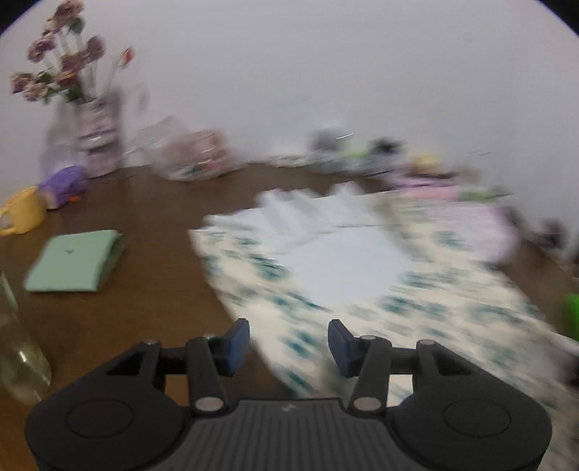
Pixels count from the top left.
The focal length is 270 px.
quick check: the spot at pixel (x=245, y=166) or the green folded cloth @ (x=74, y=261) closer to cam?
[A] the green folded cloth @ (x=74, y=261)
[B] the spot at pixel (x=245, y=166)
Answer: A
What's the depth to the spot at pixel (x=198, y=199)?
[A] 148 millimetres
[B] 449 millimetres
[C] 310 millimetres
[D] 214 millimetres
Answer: B
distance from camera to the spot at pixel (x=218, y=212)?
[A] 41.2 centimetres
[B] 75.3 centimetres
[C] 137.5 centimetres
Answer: A
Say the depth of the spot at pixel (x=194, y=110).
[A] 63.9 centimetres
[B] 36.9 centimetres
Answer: A
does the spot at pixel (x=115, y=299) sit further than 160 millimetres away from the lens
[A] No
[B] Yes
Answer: B
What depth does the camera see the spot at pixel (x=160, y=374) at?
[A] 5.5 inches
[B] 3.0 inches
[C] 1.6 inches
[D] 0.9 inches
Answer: B
